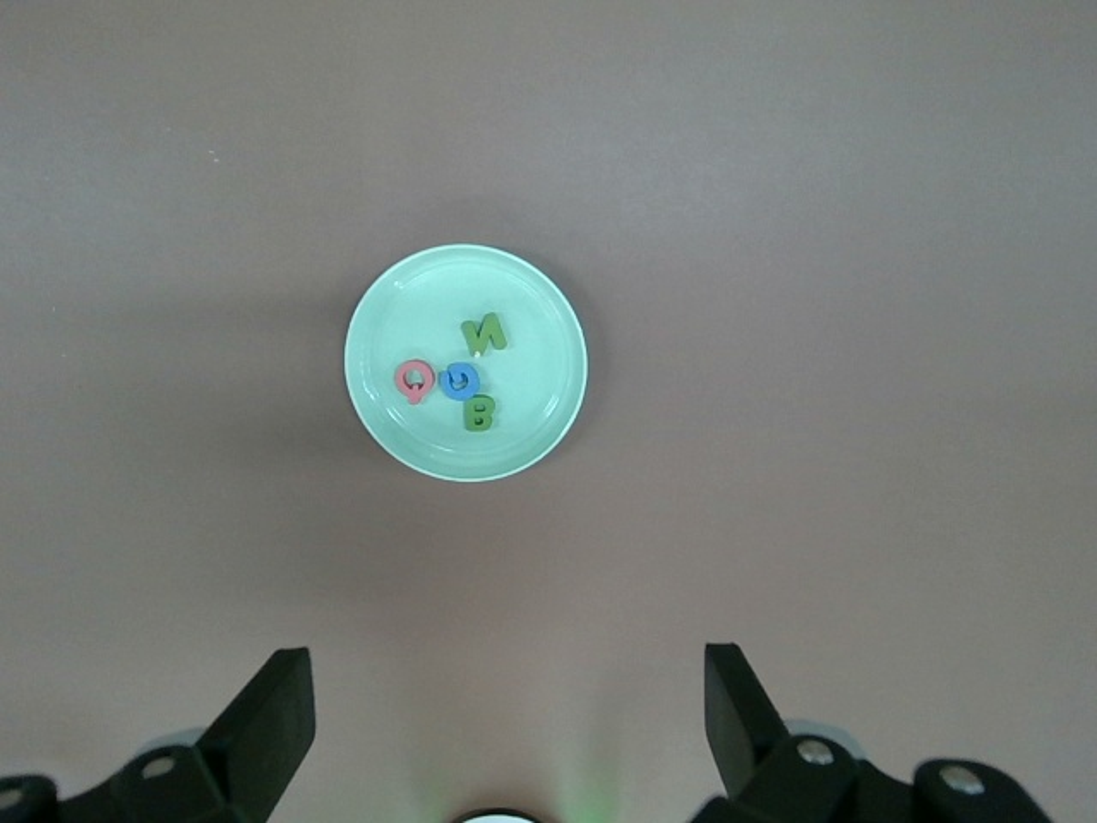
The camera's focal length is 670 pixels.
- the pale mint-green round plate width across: 198 mm
